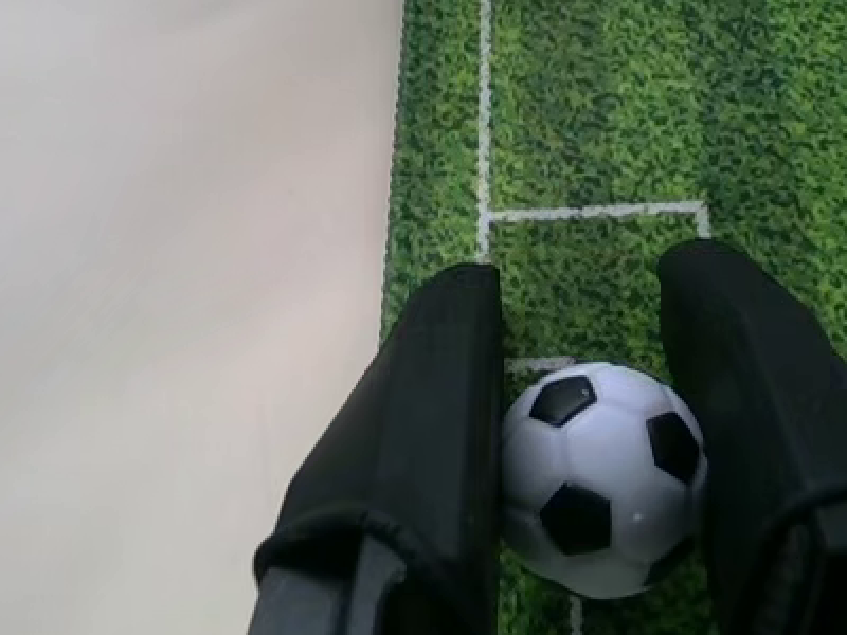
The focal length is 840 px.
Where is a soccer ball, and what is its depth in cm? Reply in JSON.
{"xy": [602, 477], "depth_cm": 7.4}
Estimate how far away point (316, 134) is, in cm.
12.6
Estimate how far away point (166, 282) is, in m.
0.117
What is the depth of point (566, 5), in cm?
13.0
